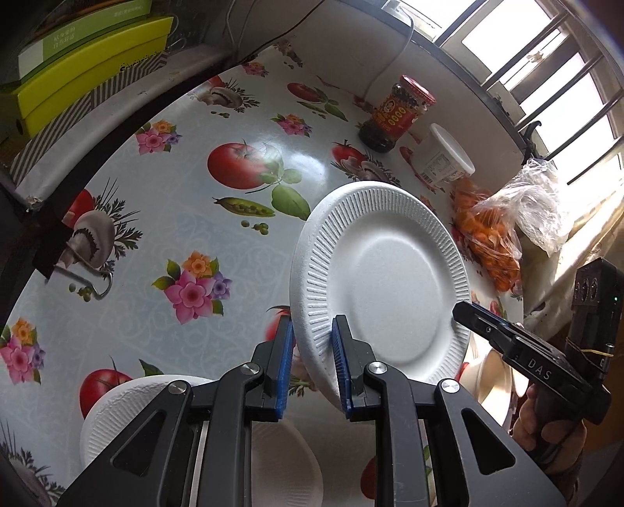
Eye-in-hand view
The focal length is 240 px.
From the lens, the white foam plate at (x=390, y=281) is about 168 mm away.
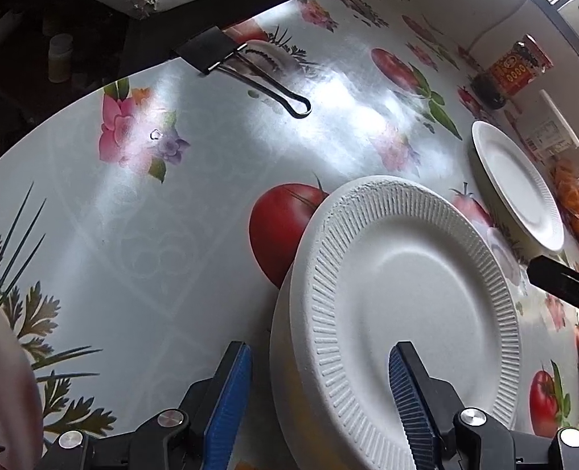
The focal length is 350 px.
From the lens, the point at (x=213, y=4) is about 313 mm away.
